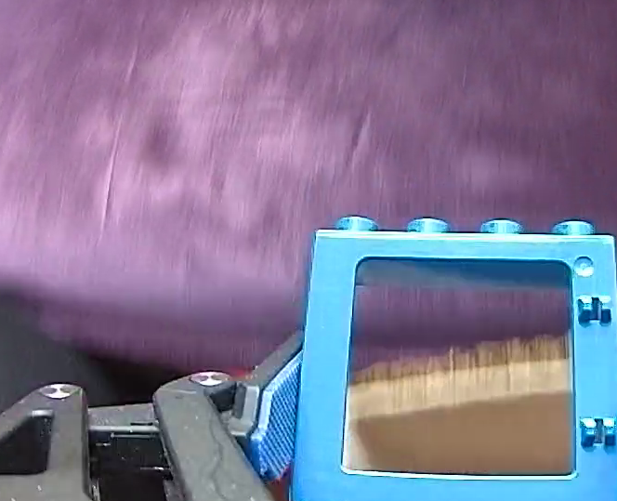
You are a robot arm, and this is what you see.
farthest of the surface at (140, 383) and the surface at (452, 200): the surface at (140, 383)
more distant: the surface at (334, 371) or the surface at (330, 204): the surface at (330, 204)
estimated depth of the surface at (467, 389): 208 mm
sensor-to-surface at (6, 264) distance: 262 mm
